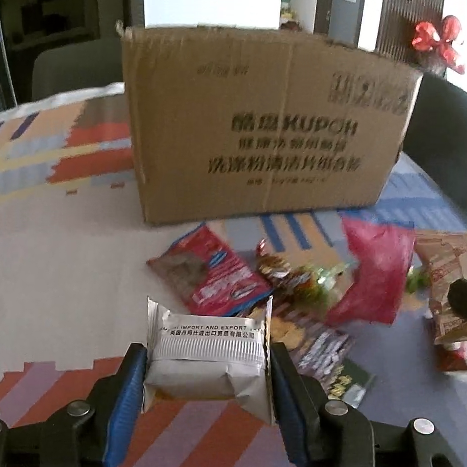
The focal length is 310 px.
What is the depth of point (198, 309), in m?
0.182
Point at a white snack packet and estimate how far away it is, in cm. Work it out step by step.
Position in the image: (200, 357)
Opposite edges: (148, 361), (267, 362)
Size in pixels = √((267 − 148)² + (362 − 361)²) = 119 px
True size ≈ 4.3 cm
Distance from the camera = focal length × true size ÷ size in pixels = 310 × 4.3 ÷ 119 = 11.2 cm
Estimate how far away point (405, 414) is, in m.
0.149
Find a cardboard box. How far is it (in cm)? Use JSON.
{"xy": [244, 120], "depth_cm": 18.7}
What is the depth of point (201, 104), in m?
0.174
